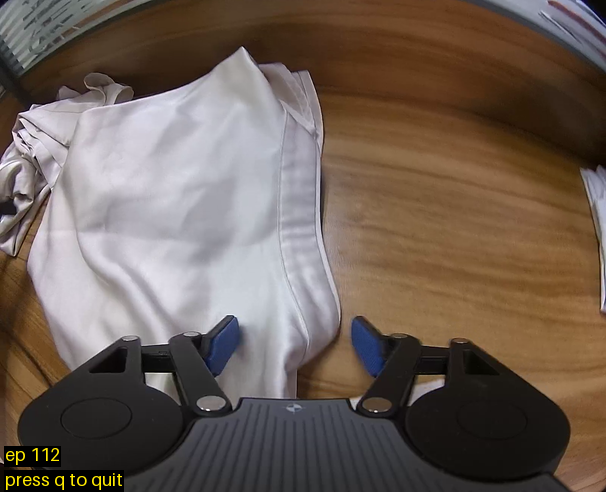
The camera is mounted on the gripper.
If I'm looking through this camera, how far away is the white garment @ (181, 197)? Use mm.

approximately 160 mm

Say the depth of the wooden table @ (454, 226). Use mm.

approximately 177 mm

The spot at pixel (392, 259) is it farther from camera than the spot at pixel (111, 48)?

no

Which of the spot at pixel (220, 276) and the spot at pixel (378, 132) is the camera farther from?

the spot at pixel (378, 132)

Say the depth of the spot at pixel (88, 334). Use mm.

approximately 135 mm

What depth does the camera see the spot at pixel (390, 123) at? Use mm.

approximately 219 mm

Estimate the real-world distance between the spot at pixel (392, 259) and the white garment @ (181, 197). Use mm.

approximately 135 mm

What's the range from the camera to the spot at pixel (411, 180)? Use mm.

approximately 195 mm

